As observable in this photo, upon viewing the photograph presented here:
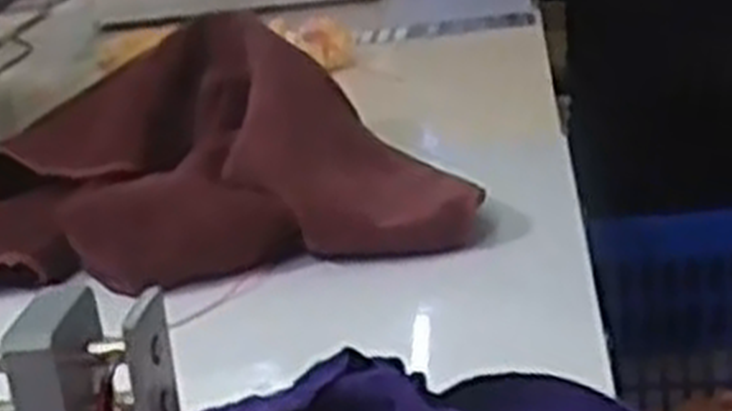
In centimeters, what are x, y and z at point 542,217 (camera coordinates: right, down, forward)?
(9.5, 0.7, 69.7)

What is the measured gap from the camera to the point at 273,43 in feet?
2.428

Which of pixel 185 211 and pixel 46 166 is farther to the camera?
pixel 46 166

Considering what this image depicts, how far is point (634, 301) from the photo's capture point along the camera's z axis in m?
1.661

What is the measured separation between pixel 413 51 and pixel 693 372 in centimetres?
77.9

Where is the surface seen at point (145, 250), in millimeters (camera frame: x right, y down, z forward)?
(-116, 24, 673)

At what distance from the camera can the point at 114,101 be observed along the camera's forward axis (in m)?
0.790

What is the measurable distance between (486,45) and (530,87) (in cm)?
11.6

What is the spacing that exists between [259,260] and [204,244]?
30 millimetres

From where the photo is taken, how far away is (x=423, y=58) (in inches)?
45.27

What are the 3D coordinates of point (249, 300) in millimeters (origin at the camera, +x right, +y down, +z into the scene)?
(-59, 48, 649)

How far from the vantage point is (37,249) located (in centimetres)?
71.5

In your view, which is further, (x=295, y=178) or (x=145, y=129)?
(x=145, y=129)

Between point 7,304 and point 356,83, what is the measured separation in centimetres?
48.9

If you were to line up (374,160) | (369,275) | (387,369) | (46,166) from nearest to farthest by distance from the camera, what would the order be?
(387,369) < (369,275) < (374,160) < (46,166)

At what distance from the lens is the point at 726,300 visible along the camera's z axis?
1679 mm

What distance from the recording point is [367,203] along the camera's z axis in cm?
67.1

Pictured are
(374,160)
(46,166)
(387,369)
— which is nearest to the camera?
(387,369)

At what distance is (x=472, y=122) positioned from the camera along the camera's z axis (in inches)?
40.97

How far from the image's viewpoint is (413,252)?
67.2 cm

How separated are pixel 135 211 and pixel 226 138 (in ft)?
0.363

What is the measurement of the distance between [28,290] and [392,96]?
1.517 ft
